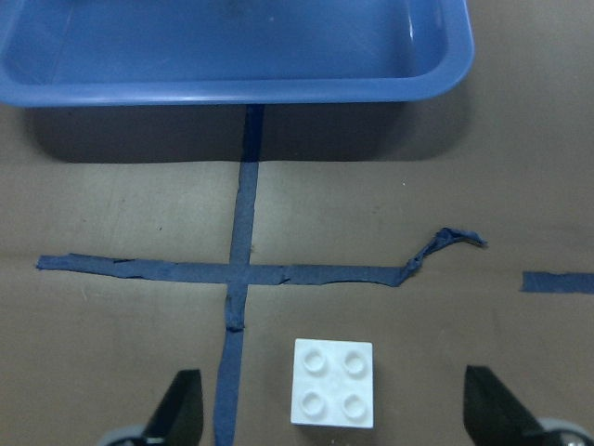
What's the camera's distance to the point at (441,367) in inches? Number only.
7.5
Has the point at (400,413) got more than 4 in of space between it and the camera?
yep
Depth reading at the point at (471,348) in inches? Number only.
7.6
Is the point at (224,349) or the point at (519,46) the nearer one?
point at (224,349)
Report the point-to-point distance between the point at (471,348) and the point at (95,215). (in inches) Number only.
7.7
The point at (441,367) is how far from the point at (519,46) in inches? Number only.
7.7
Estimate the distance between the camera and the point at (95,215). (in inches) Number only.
8.9
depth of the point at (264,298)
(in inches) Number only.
8.1
